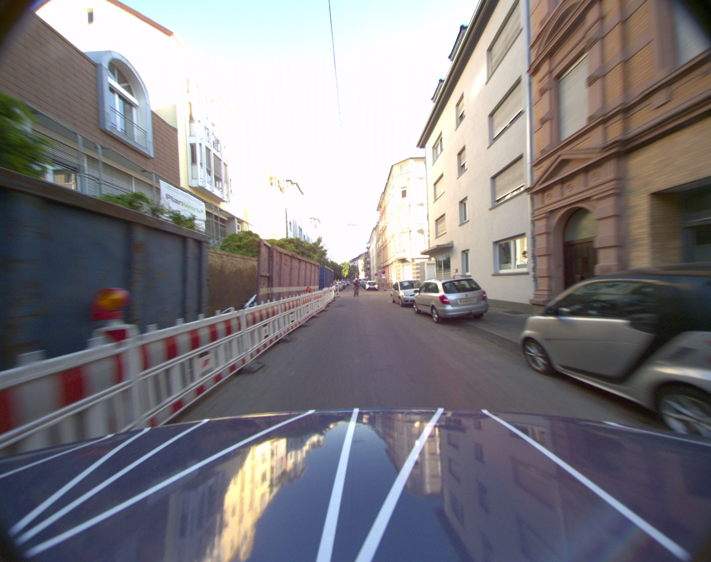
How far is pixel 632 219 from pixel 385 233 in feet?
146

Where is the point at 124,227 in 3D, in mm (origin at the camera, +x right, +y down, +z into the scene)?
(-2330, -561, 2507)

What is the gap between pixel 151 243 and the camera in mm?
2936

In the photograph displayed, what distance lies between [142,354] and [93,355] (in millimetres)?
321

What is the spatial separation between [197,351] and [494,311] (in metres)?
11.0

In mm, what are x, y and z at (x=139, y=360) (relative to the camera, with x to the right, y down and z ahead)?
(-2185, 768, 2510)

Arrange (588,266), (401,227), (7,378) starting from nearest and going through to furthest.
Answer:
(7,378)
(588,266)
(401,227)

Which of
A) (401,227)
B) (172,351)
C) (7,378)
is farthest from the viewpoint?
(401,227)

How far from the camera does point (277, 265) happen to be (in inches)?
300

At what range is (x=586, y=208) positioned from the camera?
20.8 feet

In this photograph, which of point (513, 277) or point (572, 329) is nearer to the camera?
point (572, 329)

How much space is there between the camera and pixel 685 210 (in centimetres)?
495

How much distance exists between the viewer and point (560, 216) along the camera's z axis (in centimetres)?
717

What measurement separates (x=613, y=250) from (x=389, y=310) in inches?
350

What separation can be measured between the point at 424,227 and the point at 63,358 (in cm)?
3310

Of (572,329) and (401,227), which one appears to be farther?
(401,227)

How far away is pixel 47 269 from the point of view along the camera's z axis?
194 centimetres

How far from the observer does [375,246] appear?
2825 inches

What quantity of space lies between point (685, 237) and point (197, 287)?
9.22 metres

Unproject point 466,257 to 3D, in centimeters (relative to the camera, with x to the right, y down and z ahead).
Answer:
(623, -149, 1416)

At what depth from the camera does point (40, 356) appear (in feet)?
6.30

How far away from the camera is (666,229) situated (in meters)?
4.99

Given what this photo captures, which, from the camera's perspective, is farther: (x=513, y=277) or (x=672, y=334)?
(x=513, y=277)
